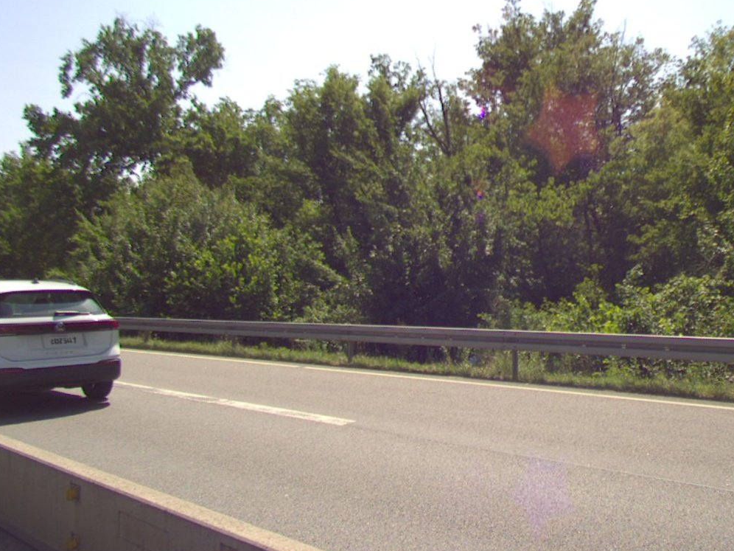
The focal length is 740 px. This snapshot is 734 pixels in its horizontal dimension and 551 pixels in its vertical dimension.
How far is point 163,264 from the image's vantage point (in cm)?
2545

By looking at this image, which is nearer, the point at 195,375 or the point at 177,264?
the point at 195,375

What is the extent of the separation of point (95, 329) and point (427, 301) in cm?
1099

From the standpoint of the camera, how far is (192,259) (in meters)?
24.1

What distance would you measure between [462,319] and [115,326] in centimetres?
1103

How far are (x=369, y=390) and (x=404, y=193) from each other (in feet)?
30.2

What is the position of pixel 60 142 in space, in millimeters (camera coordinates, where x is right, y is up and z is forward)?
(-17833, 7585, 46240)

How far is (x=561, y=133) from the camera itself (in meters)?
30.1

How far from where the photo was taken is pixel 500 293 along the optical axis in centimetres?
1697

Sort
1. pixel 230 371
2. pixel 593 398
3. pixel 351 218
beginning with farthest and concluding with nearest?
pixel 351 218 > pixel 230 371 > pixel 593 398

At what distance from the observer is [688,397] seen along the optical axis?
902cm

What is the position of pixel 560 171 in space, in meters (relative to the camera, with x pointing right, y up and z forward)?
(7.60, 3.97, 28.14)

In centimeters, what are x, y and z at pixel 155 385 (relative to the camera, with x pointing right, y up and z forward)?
(-220, -113, 817)

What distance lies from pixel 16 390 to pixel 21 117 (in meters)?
42.7

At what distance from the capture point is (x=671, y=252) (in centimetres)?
2087

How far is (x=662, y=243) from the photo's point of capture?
2148 cm

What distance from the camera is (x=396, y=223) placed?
696 inches

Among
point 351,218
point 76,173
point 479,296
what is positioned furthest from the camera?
point 76,173

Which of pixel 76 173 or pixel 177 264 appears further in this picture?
pixel 76 173

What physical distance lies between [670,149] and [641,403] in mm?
24082

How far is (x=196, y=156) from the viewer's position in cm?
3480

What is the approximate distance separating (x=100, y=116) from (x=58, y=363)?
4054 centimetres

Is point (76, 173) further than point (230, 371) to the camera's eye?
Yes
